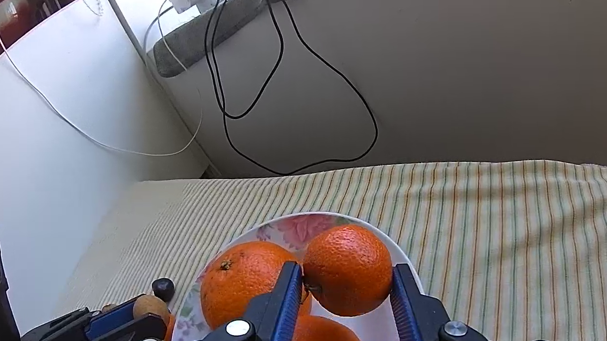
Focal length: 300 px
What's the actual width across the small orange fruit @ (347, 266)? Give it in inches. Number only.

1.3

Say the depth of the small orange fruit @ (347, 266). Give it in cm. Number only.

10.7

